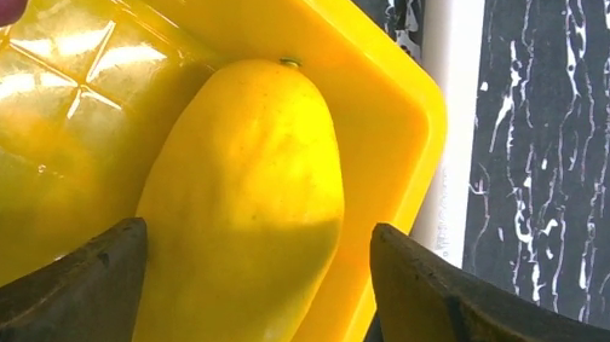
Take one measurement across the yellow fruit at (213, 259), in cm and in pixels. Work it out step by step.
True size ≈ 4.7 cm
Edges: (149, 252), (325, 272)
Size in pixels = √((325 − 149)² + (272 − 252)²) = 177 px
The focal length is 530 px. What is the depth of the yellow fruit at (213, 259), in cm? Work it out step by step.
Depth = focal length × true size ÷ size in pixels = 530 × 4.7 ÷ 177 = 14.1 cm
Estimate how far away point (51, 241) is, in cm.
16.4
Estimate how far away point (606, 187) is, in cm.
40.1
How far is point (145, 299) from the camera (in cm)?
13.8
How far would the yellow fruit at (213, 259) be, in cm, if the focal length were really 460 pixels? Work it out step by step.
Depth = focal length × true size ÷ size in pixels = 460 × 4.7 ÷ 177 = 12.2 cm
